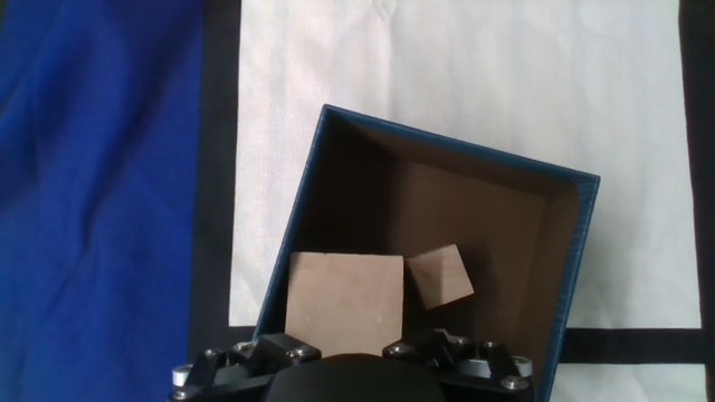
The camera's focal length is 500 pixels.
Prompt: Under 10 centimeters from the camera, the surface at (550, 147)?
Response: nope

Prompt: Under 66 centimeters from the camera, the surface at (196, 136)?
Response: yep

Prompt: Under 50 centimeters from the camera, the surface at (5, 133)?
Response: yep

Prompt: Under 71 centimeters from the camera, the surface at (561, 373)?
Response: yep

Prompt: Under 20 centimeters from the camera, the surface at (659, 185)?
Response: nope

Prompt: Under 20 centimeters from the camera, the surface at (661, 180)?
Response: nope

